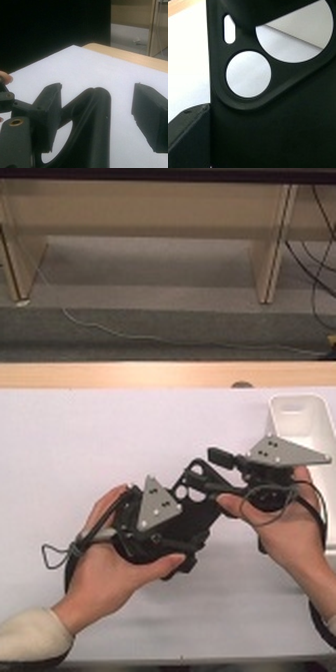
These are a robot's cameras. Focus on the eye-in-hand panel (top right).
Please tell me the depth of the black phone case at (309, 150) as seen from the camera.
77 mm.
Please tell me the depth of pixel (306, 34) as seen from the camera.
286 mm.
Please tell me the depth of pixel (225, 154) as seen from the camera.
83 mm.
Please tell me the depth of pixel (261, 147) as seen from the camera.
80 mm.
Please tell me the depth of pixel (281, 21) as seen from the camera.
308 mm.
